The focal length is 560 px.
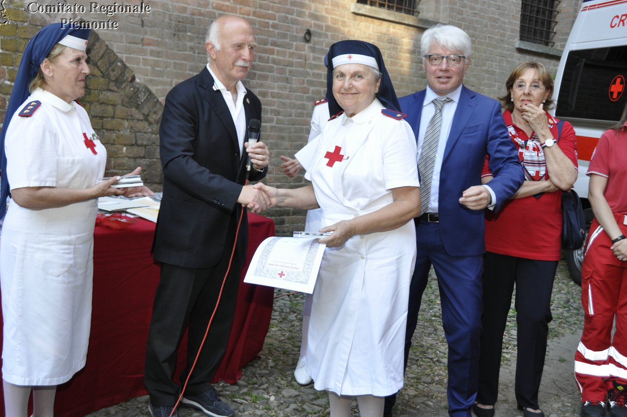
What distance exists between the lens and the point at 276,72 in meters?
7.17

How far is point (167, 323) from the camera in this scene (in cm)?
309

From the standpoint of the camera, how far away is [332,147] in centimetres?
263

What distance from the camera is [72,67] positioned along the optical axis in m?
2.63

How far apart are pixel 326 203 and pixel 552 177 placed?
1.45m

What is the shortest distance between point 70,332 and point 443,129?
2190 millimetres

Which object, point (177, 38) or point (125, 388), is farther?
point (177, 38)

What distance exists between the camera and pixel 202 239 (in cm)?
306

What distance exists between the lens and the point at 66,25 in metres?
2.66

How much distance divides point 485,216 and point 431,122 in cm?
72

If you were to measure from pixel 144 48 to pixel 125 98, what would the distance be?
862 mm

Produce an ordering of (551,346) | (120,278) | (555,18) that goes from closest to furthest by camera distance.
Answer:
(120,278), (551,346), (555,18)

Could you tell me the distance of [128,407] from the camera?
334 cm

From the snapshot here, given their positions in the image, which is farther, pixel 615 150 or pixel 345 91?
pixel 615 150

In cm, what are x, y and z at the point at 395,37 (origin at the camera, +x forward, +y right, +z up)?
(843, 122, 256)

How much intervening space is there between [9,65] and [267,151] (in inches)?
116

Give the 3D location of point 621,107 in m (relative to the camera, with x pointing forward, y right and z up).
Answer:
(5.89, 3.22, 1.06)

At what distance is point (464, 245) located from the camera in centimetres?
302

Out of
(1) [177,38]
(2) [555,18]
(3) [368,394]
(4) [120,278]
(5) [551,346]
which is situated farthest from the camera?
(2) [555,18]

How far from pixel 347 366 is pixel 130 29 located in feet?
15.6

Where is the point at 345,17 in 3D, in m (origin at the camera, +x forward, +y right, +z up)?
(7.76, 0.44, 2.62)

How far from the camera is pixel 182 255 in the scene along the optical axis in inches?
119

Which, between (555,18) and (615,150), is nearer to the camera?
(615,150)
